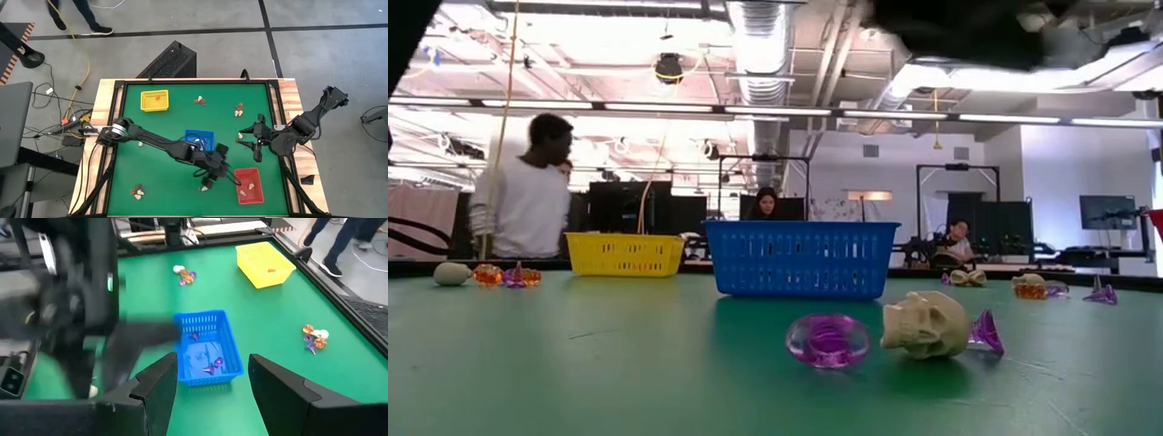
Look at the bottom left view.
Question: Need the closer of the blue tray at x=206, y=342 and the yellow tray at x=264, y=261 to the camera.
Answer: The blue tray

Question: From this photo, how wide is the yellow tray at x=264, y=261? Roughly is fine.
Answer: About 17 cm

